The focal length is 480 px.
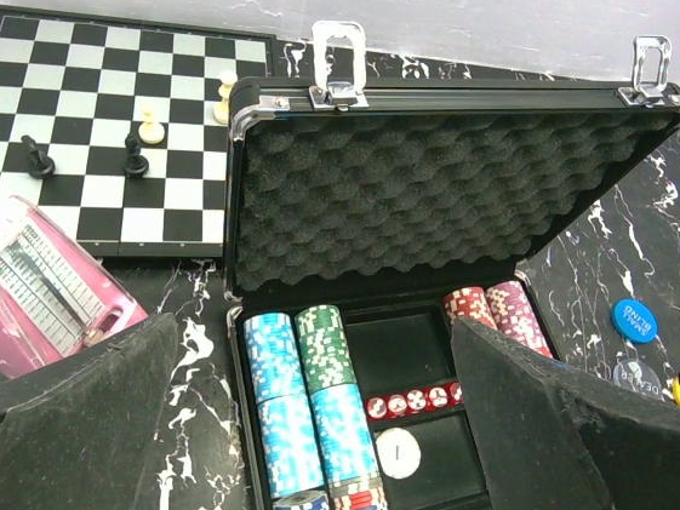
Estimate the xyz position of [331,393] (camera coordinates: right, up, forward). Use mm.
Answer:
(-7, -107, 365)

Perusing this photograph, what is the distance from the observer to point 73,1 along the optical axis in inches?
21.33

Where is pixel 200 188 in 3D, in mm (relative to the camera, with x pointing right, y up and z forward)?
(-136, 65, 459)

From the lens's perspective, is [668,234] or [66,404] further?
[668,234]

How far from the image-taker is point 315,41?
0.725 feet

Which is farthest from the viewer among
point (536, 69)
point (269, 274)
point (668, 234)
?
point (536, 69)

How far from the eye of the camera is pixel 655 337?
0.525 m

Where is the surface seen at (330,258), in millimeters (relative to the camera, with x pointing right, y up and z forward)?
(-8, -3, 389)

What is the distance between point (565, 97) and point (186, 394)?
1.133ft

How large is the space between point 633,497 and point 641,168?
2.364 feet

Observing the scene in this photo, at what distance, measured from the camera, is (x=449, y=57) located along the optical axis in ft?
2.235

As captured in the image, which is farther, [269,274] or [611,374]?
[611,374]

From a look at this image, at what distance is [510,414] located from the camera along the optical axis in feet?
0.351

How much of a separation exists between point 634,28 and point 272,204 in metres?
0.650

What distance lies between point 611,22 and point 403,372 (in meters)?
0.578

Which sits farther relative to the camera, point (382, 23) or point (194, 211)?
point (382, 23)

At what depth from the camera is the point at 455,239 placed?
419 millimetres

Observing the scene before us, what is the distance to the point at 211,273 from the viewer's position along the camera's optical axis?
0.439 m

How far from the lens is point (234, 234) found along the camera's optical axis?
0.996 ft

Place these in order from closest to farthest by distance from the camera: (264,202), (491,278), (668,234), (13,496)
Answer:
(13,496)
(264,202)
(491,278)
(668,234)

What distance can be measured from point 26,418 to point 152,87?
0.503m

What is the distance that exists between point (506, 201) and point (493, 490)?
0.972 ft

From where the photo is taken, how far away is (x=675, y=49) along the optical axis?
72.1cm
